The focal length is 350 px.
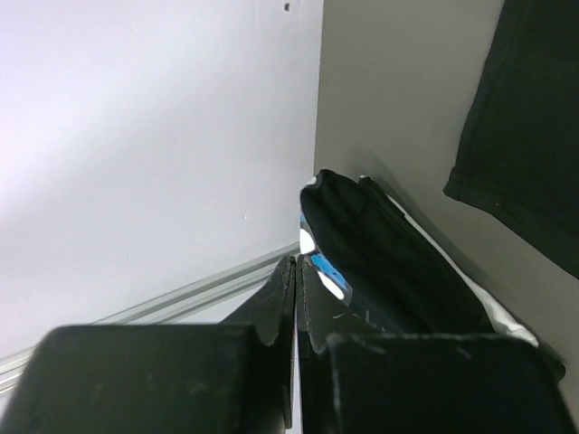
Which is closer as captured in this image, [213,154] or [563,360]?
[563,360]

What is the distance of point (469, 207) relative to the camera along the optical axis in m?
0.250

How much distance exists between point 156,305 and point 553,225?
45.1cm

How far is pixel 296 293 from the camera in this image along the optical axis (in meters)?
0.100

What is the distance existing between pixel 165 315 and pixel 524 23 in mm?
477

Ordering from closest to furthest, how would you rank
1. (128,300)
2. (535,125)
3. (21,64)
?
(535,125), (21,64), (128,300)

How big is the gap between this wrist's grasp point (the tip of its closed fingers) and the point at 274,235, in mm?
370

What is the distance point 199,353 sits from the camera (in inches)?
1.29

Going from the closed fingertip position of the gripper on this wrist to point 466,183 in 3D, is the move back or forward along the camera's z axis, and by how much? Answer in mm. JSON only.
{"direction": "forward", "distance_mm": 78}

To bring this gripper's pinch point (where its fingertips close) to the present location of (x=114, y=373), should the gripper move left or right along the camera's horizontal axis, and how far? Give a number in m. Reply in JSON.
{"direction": "left", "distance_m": 0.017}

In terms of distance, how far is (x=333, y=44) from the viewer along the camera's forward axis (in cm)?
33.2

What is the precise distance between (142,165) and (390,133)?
0.779 feet

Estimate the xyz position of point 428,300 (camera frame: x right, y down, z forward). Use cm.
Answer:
(9.2, 5.7, 24.1)

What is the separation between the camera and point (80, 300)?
0.422 metres

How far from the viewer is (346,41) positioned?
0.312 metres

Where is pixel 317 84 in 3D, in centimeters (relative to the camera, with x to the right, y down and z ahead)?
(2.6, -14.4, 38.2)

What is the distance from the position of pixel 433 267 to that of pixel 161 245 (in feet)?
1.021

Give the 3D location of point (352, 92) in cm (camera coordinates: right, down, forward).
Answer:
(5.5, -11.7, 33.0)

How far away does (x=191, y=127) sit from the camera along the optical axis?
0.346 m

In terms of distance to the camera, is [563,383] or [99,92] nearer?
[563,383]

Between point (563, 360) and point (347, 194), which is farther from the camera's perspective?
point (347, 194)

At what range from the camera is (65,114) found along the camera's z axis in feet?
0.939

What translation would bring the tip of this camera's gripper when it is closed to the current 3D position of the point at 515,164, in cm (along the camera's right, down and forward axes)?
(12.7, -5.0, 5.3)

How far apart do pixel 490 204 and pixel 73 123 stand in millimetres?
326

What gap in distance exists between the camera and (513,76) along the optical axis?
187 mm

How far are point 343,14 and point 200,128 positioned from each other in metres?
0.169

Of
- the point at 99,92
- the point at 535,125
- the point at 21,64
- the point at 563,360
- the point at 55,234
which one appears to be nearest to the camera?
the point at 535,125
